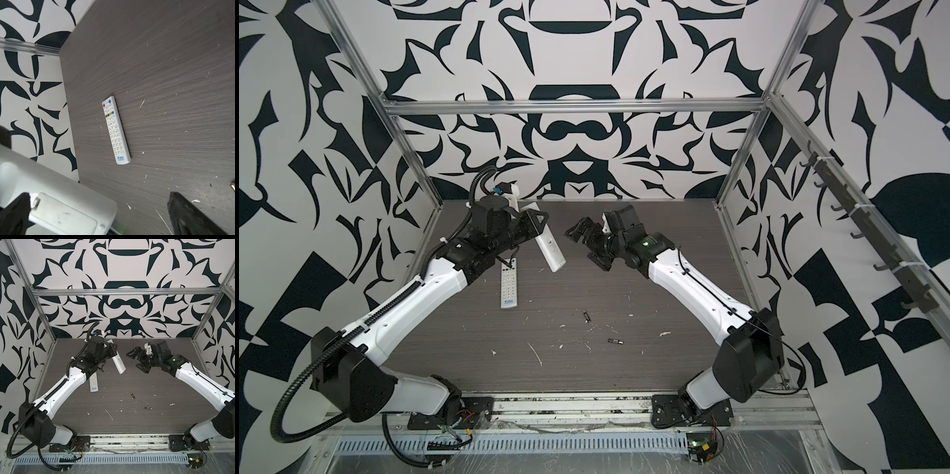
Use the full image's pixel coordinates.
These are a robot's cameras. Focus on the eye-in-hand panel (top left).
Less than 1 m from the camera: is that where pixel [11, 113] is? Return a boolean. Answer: true
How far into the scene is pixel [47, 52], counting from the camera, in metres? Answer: 0.686
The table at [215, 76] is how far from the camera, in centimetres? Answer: 25.5
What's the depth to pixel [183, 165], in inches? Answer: 12.1
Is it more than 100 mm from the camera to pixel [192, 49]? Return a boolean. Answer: true
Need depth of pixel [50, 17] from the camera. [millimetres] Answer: 518
